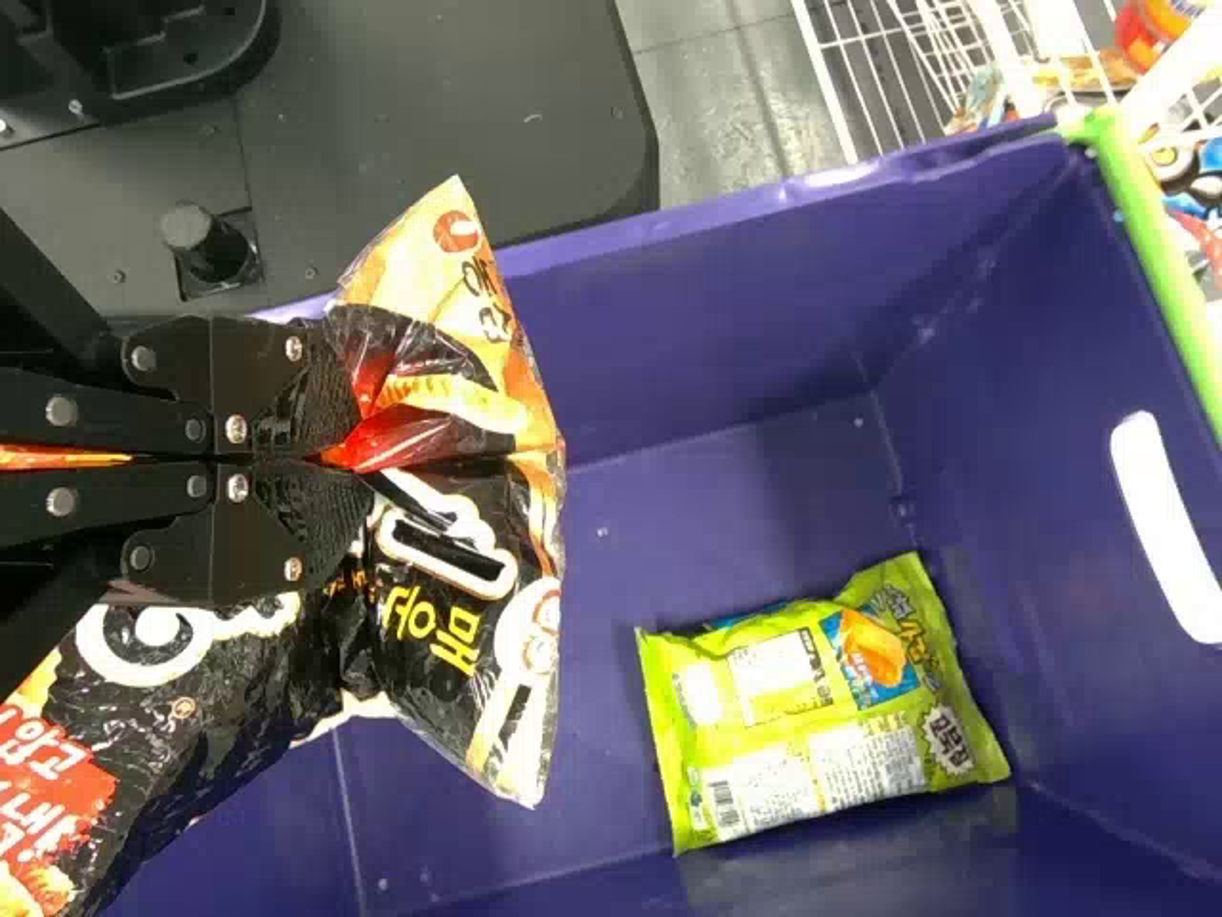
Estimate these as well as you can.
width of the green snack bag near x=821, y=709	9 centimeters
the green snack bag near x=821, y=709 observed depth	34 centimeters
